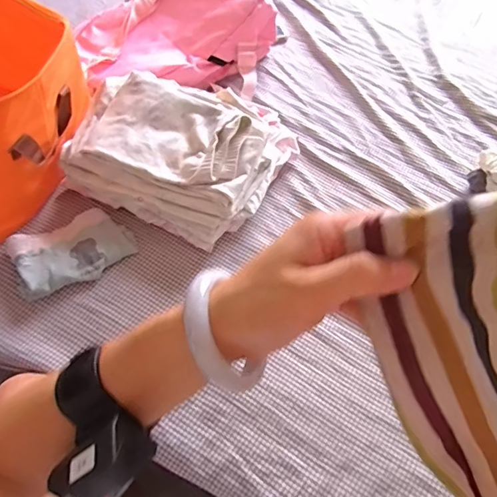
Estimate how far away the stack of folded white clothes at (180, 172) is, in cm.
69.7
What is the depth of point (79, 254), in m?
0.613
